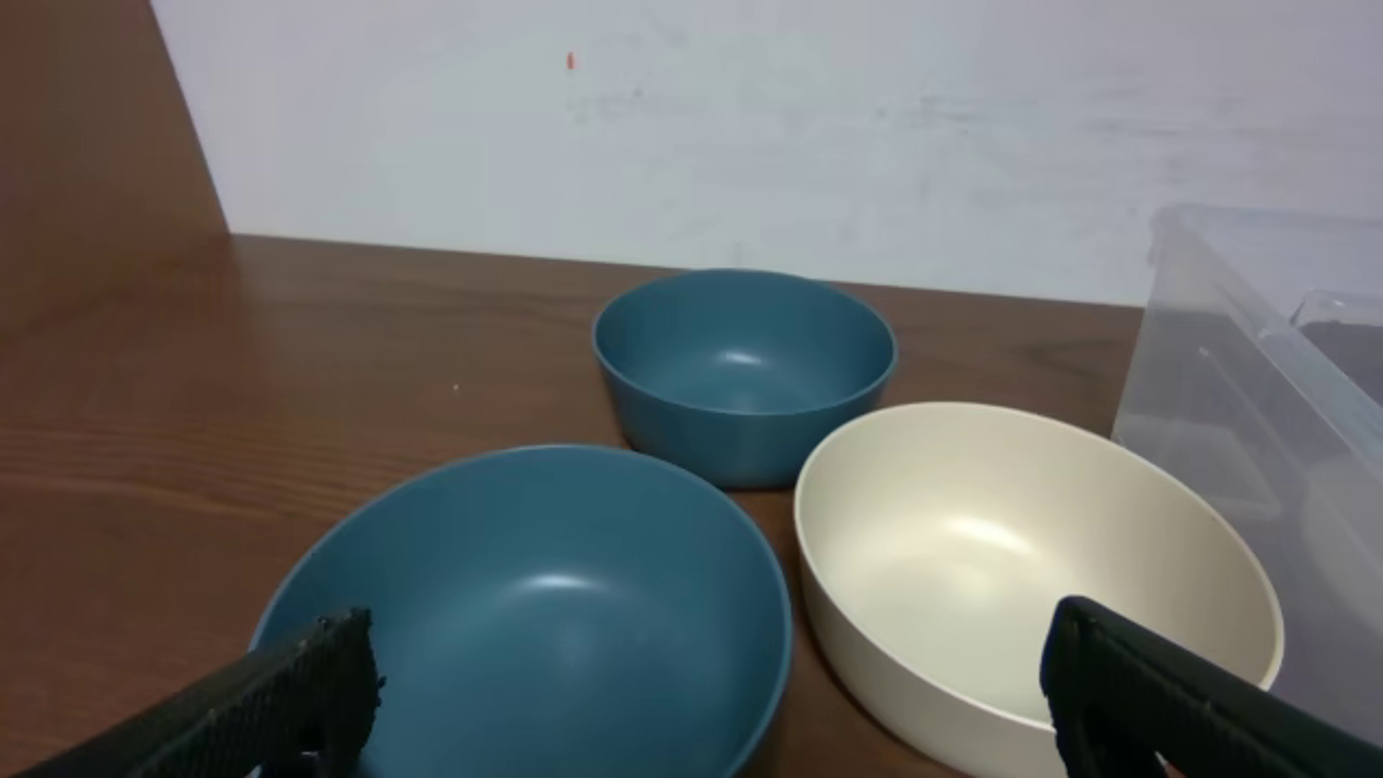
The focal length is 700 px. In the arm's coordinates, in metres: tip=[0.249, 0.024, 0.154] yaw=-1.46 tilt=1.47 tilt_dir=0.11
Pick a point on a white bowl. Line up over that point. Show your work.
White bowl: pixel (982, 511)
Where the gripper would land: below the image
Gap right in the image ≈ 0.147 m
Gap up in the image ≈ 0.196 m
Image right, in the arm's axes = (cos(yaw), sin(yaw)) = (cos(-1.46), sin(-1.46)) = (0.111, -0.994)
Image up, in the arm's axes = (-sin(yaw), cos(yaw)) = (0.994, 0.111)
Move = gap right × image right + gap up × image up = 0.147 × (0.111, -0.994) + 0.196 × (0.994, 0.111) = (0.211, -0.124) m
Goal = tip + move = (0.249, 0.024) + (0.211, -0.124) = (0.460, -0.100) m
Distance to move = √(0.211² + (-0.124)²) = 0.245 m
Already lined up (within 0.02 m)? 0.245 ≥ 0.02, so no
